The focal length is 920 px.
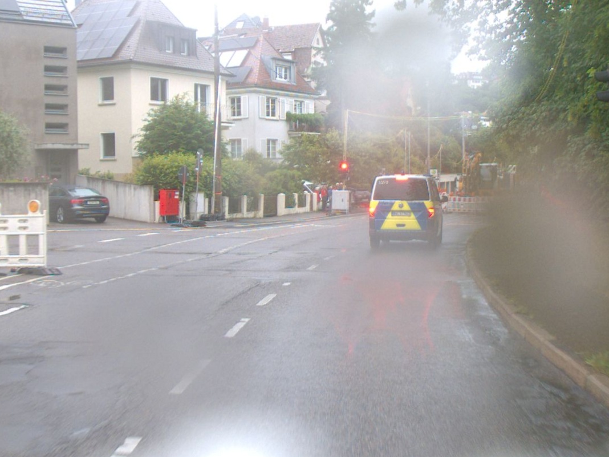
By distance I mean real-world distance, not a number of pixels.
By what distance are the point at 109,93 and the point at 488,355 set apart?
151ft

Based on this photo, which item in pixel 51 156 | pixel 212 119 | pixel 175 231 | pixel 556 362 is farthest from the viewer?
pixel 212 119

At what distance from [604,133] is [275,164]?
1890 inches

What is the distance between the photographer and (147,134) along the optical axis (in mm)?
49107

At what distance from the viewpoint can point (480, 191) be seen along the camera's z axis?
58.0 metres

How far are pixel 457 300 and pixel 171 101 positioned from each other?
4246 cm

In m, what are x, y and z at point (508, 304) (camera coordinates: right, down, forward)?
(2.62, 0.93, 11.84)

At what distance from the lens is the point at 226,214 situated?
42656 mm

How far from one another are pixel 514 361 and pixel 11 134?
31208 millimetres

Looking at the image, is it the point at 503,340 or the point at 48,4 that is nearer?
the point at 503,340

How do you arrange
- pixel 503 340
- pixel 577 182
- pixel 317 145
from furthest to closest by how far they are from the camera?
pixel 317 145
pixel 577 182
pixel 503 340

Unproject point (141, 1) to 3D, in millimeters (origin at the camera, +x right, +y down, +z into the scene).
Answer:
(-9826, -12967, 55090)

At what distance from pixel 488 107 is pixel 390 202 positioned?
3521mm

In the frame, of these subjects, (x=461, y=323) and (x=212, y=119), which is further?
(x=212, y=119)

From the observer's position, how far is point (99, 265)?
19324 millimetres

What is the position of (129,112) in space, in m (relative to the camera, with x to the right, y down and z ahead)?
(-9.76, -6.15, 51.27)

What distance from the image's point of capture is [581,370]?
24.9 ft

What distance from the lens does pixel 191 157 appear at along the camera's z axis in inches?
1550

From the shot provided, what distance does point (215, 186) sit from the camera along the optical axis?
3975cm

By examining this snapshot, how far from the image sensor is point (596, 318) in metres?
10.3

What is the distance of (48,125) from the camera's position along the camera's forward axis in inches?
1650

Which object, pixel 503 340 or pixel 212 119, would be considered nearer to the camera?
pixel 503 340

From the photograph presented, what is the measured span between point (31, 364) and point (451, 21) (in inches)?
1021
